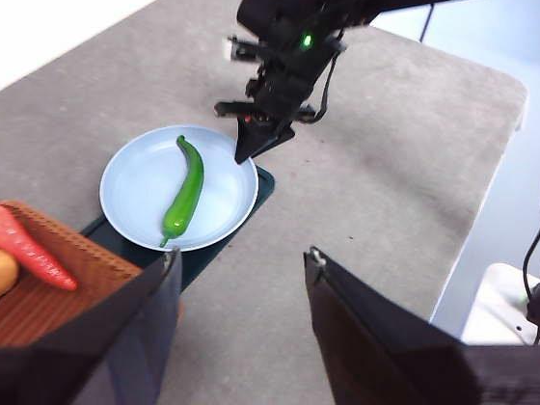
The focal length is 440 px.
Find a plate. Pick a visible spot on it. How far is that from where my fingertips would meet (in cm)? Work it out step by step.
Where the fingertips would meet: at (244, 262), depth ≈ 13.3 cm
Plate: at (144, 175), depth ≈ 64.4 cm
Ahead = object depth - fingertip depth = 64.4 - 13.3 = 51.1 cm
Right of the fingertips ≈ -14.8 cm
Down from the fingertips ≈ -2.4 cm
Distance = √(ahead² + right² + down²) = √(51.1² + (-14.8)² + (-2.4)²) = 53.3 cm
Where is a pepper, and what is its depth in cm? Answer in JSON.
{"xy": [177, 216], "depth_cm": 57.0}
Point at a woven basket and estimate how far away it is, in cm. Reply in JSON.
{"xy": [35, 308], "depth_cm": 51.3}
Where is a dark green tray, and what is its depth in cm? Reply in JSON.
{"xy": [98, 230], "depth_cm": 58.7}
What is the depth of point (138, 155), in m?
0.657
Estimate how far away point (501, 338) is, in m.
0.502
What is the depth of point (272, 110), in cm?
50.0
